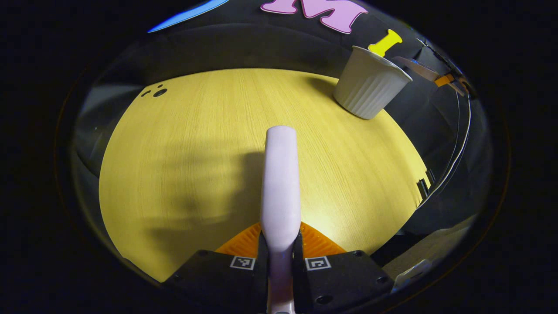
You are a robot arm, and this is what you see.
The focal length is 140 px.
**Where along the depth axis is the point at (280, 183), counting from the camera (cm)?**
12.7 centimeters

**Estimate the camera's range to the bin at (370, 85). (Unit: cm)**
29.2 centimeters

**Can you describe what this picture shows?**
A fisheye view from a gripper shows a pale, long object held upright over a light wood-coloured table, with a ribbed container near the far edge and colourful shapes on a dark background.

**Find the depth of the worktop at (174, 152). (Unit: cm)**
21.6 centimeters

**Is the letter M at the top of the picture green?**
No, it's pink.

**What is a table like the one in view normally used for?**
It gives people a flat surface for working or putting things on.

